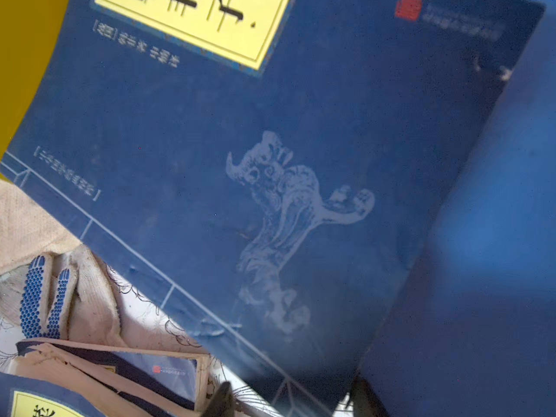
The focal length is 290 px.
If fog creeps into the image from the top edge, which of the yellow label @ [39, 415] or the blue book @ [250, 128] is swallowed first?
the blue book

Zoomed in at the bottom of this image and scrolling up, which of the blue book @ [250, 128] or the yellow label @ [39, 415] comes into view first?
the yellow label

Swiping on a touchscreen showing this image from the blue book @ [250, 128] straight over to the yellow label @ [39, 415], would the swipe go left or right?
left

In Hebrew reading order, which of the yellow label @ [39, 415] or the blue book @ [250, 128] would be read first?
the blue book

